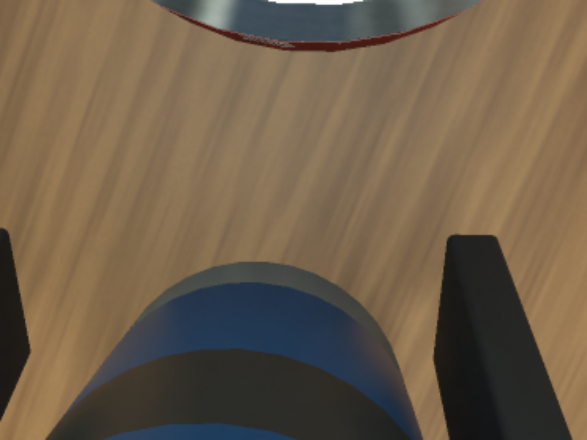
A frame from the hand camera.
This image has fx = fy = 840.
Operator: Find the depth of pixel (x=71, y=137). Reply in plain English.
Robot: The range from the camera to pixel (x=71, y=137) is 13.3 centimeters.
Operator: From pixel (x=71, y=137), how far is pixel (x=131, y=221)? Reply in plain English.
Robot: distance from pixel (x=71, y=137) to pixel (x=131, y=221) is roughly 1.6 centimeters
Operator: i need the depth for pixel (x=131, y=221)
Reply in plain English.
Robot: From where the picture was taken, pixel (x=131, y=221) is about 13.5 centimeters away.
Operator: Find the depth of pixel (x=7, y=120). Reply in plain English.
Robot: Relative to the camera, pixel (x=7, y=120) sits at a depth of 13.3 centimeters.
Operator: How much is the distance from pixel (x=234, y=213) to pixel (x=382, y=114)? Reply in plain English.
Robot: The straight-line distance between pixel (x=234, y=213) and pixel (x=382, y=114) is 2.8 centimeters.
